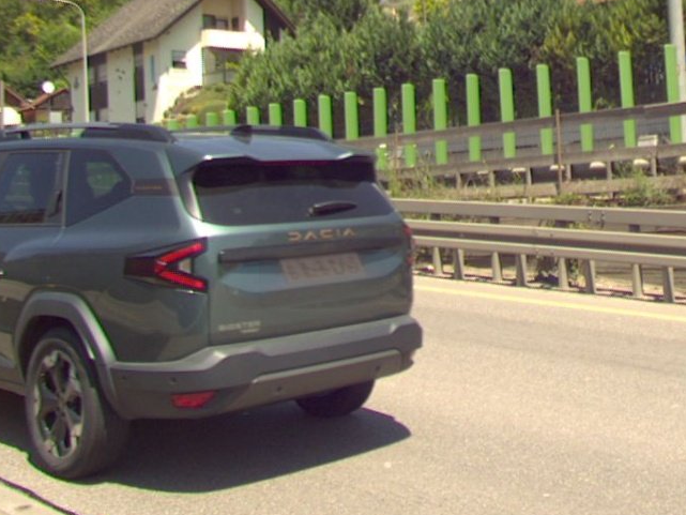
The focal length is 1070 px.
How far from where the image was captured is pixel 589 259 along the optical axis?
400cm

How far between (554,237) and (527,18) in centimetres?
1975

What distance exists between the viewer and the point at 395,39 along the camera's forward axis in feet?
88.2

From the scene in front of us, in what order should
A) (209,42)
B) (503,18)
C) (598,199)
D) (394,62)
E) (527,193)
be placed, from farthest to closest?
(209,42), (394,62), (503,18), (598,199), (527,193)

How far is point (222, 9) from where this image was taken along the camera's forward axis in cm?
7036

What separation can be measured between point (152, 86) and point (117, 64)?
474 cm

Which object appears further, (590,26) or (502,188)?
(590,26)

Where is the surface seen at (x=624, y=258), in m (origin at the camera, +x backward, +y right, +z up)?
(-4.08, 1.10, -0.01)

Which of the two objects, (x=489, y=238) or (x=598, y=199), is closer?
(x=489, y=238)

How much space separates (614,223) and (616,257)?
0.46 ft

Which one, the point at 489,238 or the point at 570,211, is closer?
the point at 489,238

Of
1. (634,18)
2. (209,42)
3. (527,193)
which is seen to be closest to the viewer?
(527,193)

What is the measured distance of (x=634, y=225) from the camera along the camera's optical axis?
418 cm

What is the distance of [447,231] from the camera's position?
12.1ft

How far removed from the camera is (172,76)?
6609 cm

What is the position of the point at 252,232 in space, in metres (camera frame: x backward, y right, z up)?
(-4.19, -0.33, 0.10)

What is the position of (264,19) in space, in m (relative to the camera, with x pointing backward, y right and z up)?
(-70.10, -4.94, 15.13)

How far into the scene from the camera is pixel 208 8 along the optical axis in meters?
69.8

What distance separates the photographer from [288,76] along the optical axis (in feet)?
97.7

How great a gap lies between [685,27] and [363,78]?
9194 millimetres

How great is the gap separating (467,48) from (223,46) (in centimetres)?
4491

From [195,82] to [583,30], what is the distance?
4751cm

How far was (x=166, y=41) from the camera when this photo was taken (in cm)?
6578
